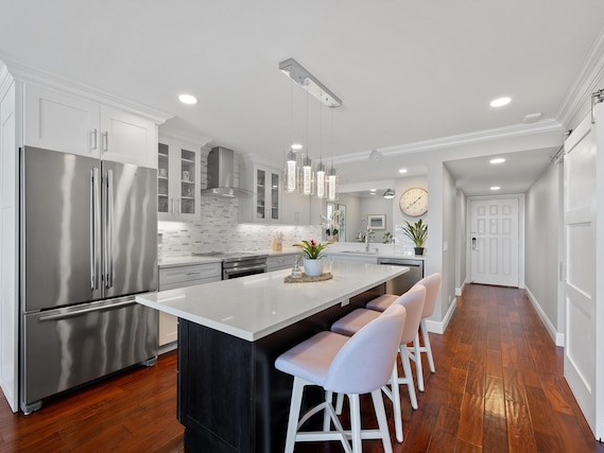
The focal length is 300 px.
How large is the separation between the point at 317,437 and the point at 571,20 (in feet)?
8.58

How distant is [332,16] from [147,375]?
3078mm

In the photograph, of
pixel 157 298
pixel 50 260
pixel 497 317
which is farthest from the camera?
pixel 497 317

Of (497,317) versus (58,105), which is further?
(497,317)

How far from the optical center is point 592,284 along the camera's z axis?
194 centimetres

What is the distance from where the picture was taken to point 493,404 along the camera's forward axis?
2247 mm

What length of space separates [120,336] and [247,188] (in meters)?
2.65

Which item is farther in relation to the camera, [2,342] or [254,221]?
[254,221]

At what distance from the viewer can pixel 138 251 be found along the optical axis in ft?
8.74

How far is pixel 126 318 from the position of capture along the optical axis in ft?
8.53

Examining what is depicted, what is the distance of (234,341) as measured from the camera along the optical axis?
4.81 ft

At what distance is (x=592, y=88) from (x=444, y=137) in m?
1.52

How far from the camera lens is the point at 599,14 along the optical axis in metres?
1.63

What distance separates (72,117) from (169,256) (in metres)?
1.88

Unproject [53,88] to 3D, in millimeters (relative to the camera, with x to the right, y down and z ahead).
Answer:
(-1860, -1033, 2194)

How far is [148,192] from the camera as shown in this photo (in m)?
2.74

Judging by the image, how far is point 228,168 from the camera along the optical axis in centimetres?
416

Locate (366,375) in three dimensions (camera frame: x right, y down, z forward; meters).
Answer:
(0.28, 0.65, 1.32)

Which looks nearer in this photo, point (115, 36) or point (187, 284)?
point (115, 36)

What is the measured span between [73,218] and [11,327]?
878mm

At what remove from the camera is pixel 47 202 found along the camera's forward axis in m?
2.14

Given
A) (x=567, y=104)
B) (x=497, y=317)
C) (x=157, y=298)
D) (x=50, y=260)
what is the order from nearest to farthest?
(x=157, y=298)
(x=50, y=260)
(x=567, y=104)
(x=497, y=317)

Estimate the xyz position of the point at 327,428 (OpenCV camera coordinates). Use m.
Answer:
(0.15, 1.18, 1.76)
